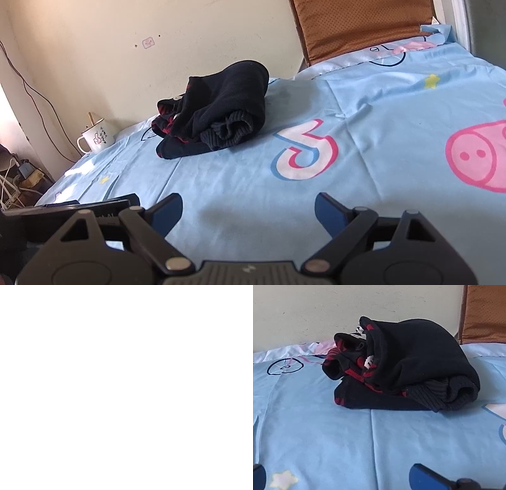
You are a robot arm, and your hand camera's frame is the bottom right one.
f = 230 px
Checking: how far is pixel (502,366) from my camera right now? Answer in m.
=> Approximately 0.408 m.
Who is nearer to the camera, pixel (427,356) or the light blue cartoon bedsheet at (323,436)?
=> The nearer one is the light blue cartoon bedsheet at (323,436).
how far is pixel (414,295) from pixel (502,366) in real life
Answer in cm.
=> Roughly 24.2 cm in a straight line.
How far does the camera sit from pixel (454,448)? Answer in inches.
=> I'd say 8.9 in.
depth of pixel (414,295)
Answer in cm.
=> Roughly 49.0 cm from the viewpoint.
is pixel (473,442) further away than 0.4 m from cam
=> No
